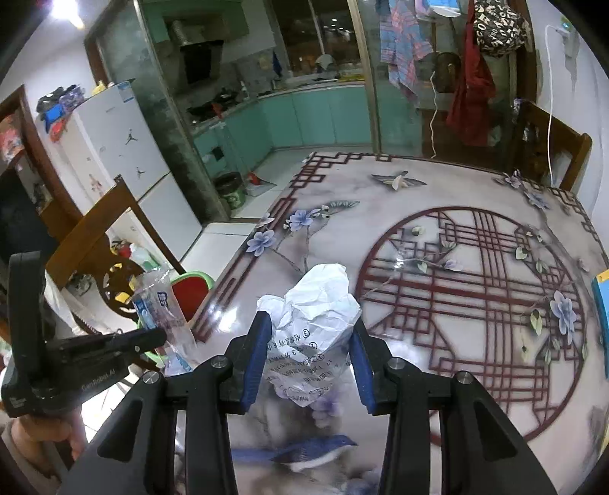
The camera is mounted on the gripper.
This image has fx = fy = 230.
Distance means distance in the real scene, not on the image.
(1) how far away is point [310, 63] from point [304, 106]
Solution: 74.4 centimetres
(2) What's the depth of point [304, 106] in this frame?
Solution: 219.6 centimetres
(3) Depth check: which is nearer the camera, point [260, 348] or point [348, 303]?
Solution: Point [260, 348]
